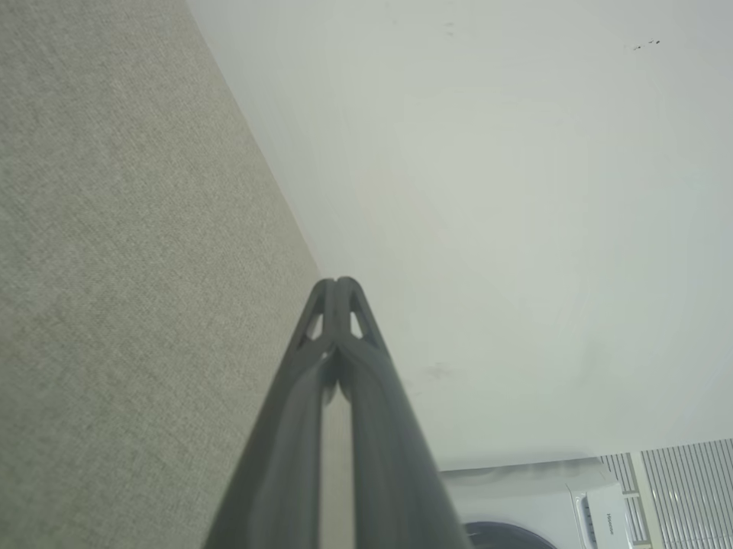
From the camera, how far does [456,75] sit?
0.529 meters

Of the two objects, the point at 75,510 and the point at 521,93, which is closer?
the point at 75,510

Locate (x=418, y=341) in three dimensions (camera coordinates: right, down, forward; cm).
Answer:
(11.6, 15.1, 84.8)

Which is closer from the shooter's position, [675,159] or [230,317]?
[230,317]

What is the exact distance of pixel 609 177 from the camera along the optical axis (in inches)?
24.17

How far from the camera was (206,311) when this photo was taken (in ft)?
0.758

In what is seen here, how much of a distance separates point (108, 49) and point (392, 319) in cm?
68.2

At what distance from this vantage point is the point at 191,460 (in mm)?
193

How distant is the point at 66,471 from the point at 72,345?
48mm

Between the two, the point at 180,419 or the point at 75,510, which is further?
the point at 180,419

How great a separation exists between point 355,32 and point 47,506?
56.9 centimetres

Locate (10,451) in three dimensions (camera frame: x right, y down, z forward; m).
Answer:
(-0.122, 0.061, 0.120)

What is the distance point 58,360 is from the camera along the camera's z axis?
0.459 ft

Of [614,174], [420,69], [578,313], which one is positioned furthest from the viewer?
[578,313]

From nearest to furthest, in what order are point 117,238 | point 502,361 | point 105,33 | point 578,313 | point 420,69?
point 117,238 < point 105,33 < point 420,69 < point 578,313 < point 502,361

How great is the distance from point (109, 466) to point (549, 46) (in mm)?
641

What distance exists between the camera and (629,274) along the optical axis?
72.7 cm

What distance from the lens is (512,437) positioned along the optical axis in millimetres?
1049

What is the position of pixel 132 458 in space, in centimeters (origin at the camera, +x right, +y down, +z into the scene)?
(-10.4, 8.3, 16.2)

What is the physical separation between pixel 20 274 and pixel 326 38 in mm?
503

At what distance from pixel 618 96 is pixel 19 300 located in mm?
695

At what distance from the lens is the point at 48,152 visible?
0.493 ft

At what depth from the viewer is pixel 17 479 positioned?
0.393ft
